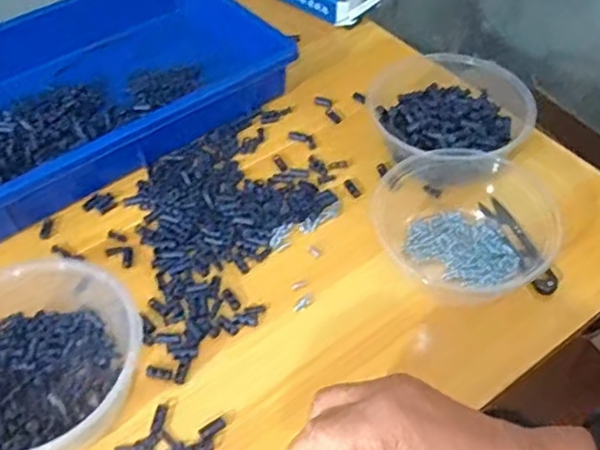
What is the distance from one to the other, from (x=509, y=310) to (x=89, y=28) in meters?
0.550

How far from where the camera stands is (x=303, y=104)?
65.3 cm

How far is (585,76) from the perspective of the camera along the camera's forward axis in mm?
1012

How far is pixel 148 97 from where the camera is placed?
65.0cm

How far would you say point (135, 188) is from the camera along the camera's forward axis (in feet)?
1.913

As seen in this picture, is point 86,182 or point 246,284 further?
point 86,182

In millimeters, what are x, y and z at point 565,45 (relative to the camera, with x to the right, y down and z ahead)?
(427, -289, 1012)

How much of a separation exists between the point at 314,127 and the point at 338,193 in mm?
92

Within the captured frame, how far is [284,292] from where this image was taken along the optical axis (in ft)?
1.649

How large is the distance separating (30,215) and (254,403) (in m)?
0.260

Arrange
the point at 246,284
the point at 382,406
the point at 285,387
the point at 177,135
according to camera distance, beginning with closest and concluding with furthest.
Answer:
the point at 382,406 → the point at 285,387 → the point at 246,284 → the point at 177,135

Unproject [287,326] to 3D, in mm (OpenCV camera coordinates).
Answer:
(-10, 76, 485)

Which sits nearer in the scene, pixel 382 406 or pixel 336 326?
pixel 382 406

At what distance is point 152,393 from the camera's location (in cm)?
45.2

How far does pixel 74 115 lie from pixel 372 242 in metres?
0.333

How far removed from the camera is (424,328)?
0.490 m

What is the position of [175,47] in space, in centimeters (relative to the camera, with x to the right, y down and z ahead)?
(-14.6, -20.9, 74.7)

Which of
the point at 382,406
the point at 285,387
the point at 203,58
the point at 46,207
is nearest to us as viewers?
the point at 382,406

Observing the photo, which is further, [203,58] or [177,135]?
[203,58]

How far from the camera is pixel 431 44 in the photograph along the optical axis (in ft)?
3.732

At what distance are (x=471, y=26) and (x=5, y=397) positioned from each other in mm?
957

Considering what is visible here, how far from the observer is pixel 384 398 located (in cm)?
31.4

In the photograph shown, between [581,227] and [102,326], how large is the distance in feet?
1.274
